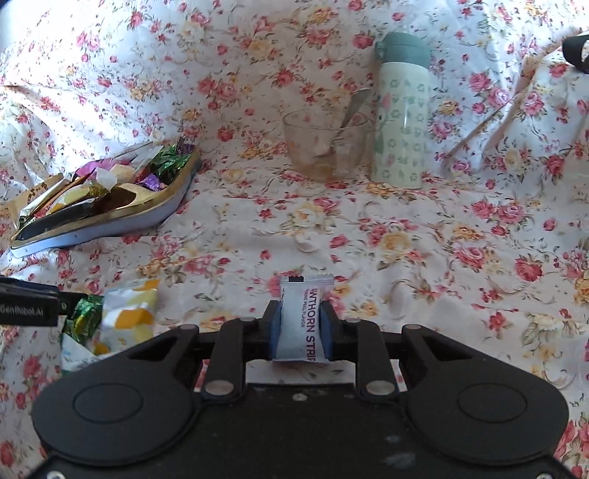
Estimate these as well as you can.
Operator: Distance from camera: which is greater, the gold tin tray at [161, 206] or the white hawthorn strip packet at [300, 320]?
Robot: The gold tin tray.
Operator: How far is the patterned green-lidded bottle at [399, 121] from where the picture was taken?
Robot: Approximately 27.7cm.
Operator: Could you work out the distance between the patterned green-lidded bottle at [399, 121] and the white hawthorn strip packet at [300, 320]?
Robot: Approximately 25.5cm.
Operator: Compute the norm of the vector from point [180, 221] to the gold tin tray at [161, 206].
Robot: Approximately 2.5cm.
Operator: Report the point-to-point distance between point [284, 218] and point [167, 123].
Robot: Approximately 28.8cm.
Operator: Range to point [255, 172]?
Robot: Approximately 33.9cm.
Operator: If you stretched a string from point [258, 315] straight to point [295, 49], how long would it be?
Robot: Approximately 31.0cm.
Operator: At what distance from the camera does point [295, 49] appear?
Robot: Approximately 28.6cm.
